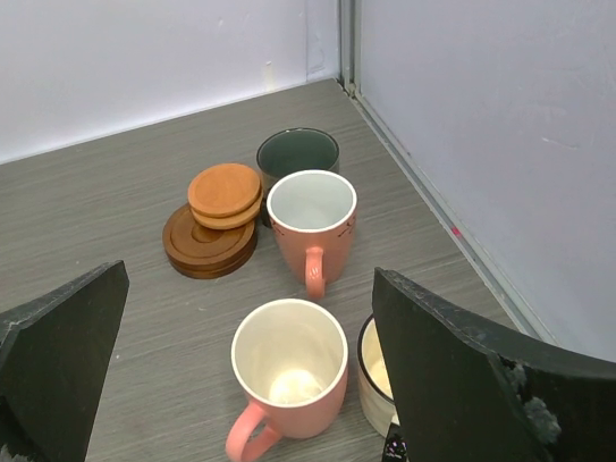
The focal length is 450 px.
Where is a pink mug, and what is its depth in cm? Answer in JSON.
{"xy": [289, 352], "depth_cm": 36.7}
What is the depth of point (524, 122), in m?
0.393
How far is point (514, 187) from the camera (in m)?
0.426
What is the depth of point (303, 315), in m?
0.341
